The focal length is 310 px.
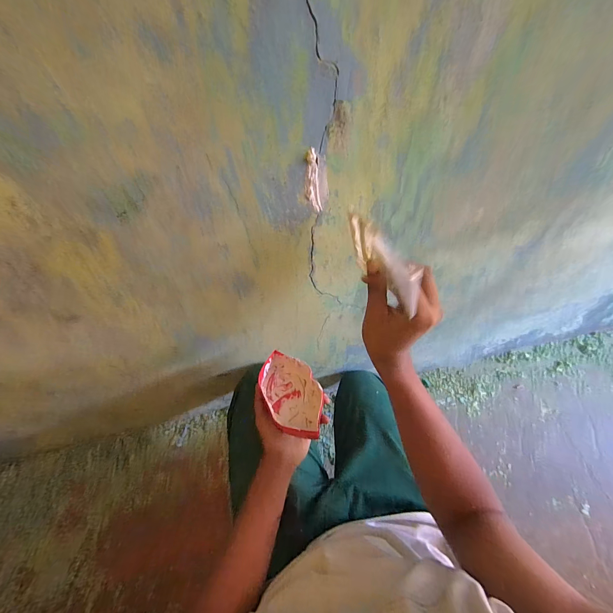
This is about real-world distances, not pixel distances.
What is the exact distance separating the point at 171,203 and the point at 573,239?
611 mm

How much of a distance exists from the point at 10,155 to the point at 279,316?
1.148ft

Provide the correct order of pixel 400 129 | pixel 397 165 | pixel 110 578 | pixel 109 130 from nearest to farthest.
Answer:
pixel 109 130 < pixel 400 129 < pixel 397 165 < pixel 110 578

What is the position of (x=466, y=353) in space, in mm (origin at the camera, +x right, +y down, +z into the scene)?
(462, 136, 888)

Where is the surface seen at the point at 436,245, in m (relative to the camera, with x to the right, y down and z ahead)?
(0.184, -0.087, 0.437)

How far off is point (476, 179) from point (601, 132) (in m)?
0.137

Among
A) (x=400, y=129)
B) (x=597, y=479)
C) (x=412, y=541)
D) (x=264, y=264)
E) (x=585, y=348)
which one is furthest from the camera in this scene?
(x=585, y=348)

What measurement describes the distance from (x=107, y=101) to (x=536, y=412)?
1137 millimetres

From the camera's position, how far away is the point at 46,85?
0.203m

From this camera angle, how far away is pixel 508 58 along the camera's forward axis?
25.8 cm

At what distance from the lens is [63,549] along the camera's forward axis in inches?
26.91

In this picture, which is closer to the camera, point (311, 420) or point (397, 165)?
point (397, 165)

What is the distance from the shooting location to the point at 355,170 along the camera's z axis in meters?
0.314

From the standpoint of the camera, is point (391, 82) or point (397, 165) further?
point (397, 165)

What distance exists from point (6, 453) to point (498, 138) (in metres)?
1.153

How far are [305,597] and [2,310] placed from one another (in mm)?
463

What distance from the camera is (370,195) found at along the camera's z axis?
13.51 inches

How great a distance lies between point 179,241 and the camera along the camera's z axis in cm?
33.2

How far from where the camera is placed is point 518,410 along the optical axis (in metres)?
0.886

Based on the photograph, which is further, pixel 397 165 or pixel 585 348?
pixel 585 348

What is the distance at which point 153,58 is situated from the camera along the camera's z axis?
205 millimetres

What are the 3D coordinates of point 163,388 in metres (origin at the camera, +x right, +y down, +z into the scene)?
(-0.298, 0.171, 0.639)

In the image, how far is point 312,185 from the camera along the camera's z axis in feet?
1.031
